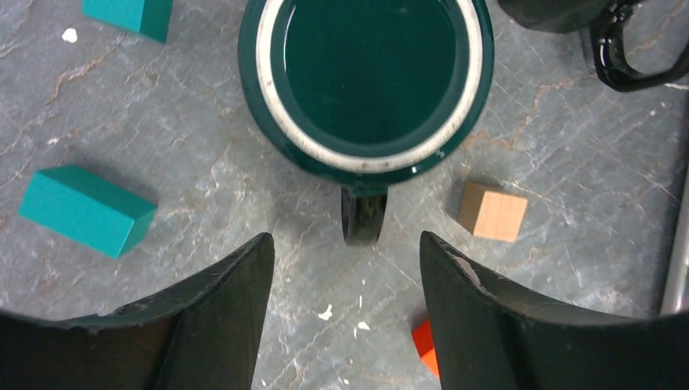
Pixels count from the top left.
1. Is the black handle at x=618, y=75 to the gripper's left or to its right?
right
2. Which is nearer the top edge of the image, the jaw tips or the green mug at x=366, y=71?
The green mug at x=366, y=71.
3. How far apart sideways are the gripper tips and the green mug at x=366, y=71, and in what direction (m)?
0.007 to the right
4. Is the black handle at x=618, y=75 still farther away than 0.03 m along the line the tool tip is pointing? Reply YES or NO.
YES.
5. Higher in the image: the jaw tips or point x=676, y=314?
The jaw tips.
